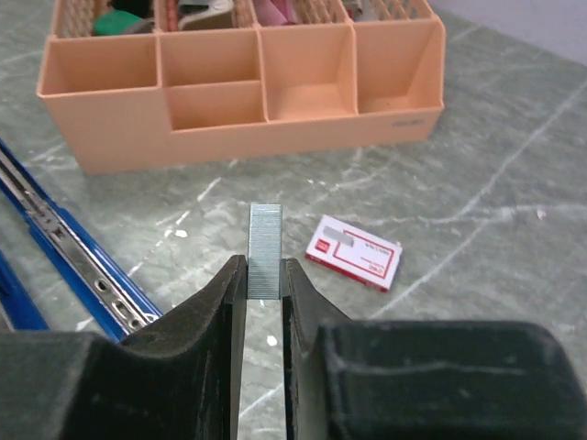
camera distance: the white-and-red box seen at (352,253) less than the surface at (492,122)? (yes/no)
yes
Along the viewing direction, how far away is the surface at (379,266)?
12.2 in
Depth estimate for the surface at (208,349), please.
2.7 in
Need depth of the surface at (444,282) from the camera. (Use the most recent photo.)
12.5 in
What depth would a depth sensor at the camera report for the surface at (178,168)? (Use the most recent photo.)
13.9 in
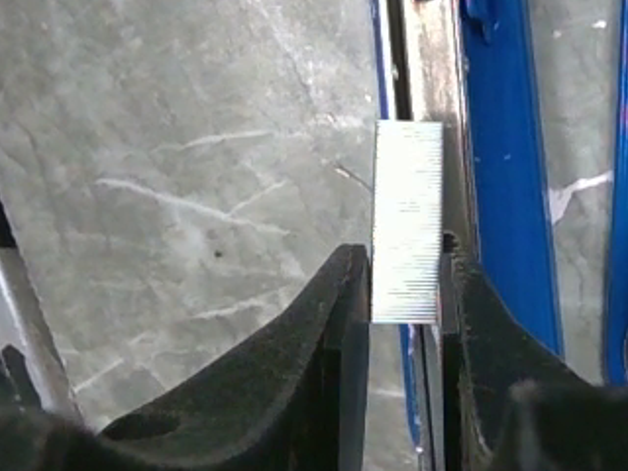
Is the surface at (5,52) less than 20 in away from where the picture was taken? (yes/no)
yes
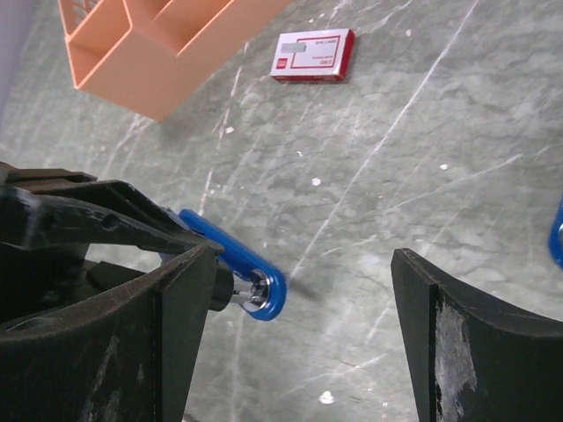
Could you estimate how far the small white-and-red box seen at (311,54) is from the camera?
12.2 in
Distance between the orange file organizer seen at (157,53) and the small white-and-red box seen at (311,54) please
5.5 in
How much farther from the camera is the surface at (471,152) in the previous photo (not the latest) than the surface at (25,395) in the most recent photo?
4.2 in
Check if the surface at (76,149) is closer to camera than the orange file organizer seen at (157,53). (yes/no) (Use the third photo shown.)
no
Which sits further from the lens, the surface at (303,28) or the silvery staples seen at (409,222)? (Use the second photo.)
the surface at (303,28)
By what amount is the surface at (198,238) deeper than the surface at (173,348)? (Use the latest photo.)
5.2 in
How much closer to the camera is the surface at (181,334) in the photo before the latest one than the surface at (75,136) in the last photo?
11.8 in
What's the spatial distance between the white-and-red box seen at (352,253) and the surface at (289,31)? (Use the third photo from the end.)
7.5 in
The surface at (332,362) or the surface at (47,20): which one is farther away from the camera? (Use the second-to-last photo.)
the surface at (47,20)
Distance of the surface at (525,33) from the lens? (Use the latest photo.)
9.0 in
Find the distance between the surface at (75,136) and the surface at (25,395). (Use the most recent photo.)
21.1 in
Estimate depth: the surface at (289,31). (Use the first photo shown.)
13.0 in
